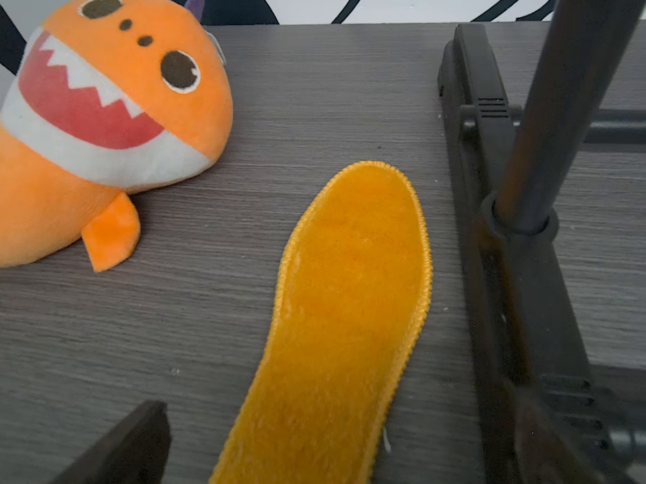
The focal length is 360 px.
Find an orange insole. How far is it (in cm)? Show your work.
Pixel: (343, 327)
Endpoints: (264, 352), (393, 398)
Apparent size = √((393 - 264)² + (398 - 352)²) = 137 px
Physical size ≈ 5.9 cm
Depth = focal length · physical size / apparent size = 360 · 5.9 / 137 = 15.5 cm
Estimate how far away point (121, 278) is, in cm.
20.5
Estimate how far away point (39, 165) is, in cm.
18.7
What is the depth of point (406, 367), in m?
0.16
